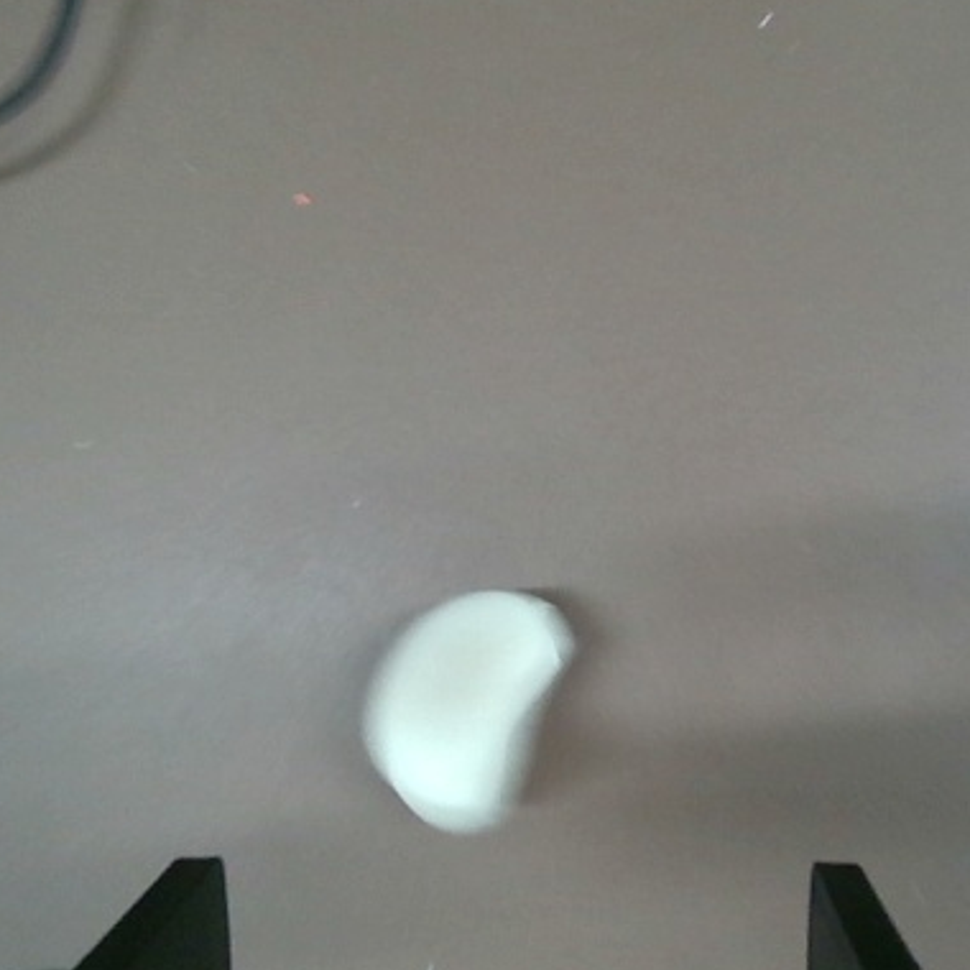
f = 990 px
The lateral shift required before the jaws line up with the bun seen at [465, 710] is 2.4 cm left.
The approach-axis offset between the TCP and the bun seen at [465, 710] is 13.0 cm.
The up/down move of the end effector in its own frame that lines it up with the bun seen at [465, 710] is 0.2 cm up.
